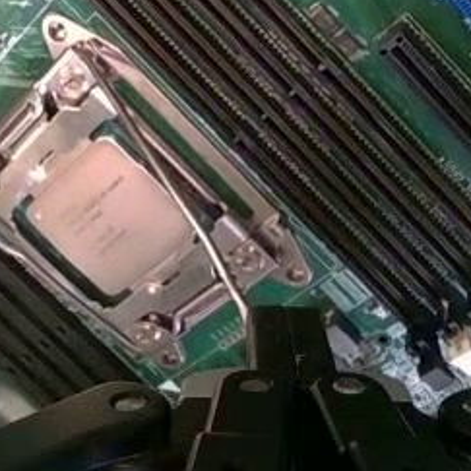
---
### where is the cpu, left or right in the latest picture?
left

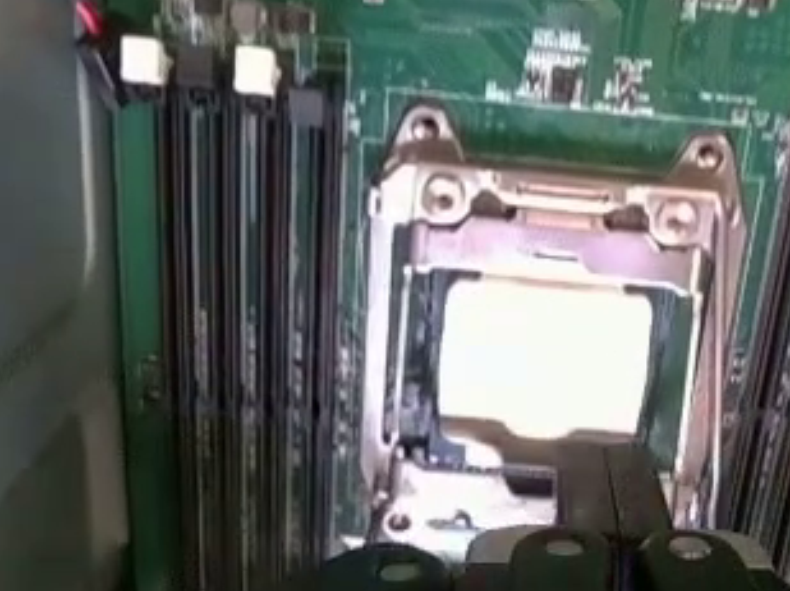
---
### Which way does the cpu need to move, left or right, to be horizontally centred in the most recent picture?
left

